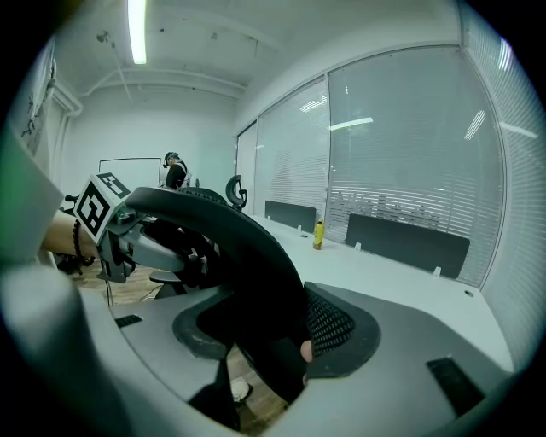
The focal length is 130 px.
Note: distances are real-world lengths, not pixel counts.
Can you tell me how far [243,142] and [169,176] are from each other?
5.320 feet

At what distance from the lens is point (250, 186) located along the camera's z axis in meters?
2.340

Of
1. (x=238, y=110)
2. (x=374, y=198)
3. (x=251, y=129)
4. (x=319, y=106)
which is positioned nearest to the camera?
(x=374, y=198)

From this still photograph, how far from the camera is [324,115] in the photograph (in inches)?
39.63

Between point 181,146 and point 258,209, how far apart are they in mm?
2316

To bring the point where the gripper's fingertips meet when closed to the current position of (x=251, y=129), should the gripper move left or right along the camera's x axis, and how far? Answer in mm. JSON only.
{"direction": "left", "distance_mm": 449}

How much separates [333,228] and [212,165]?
2887 mm

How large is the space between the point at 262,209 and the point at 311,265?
1448mm

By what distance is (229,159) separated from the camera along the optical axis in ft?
9.417

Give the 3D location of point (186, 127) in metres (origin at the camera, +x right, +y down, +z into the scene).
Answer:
(-2.001, -2.059, 2.229)

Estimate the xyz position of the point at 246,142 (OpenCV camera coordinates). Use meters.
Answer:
(-0.562, -1.532, 2.376)

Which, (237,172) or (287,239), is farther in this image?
(237,172)

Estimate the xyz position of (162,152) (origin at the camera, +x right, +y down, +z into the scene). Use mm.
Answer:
(-2433, -1432, 2093)

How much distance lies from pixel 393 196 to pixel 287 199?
1082 mm

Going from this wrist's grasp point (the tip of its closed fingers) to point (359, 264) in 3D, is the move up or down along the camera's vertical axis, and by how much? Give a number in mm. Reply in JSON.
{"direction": "down", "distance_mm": 231}

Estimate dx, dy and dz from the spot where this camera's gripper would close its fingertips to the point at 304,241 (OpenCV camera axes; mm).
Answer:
(260, 145, 939)

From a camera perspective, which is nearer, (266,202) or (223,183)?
(266,202)

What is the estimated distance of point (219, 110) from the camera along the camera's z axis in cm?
249.5

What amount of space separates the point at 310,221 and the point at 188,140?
309.2 centimetres

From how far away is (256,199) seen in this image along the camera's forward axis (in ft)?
7.044

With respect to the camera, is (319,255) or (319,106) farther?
(319,106)

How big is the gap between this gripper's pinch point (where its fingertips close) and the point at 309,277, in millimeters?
556

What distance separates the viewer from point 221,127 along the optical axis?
2.621m

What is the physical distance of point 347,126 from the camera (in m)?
0.865

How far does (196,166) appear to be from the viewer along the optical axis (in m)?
2.543

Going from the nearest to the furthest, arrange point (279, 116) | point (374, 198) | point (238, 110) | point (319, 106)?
point (374, 198), point (319, 106), point (279, 116), point (238, 110)

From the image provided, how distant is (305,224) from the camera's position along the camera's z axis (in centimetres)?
129.8
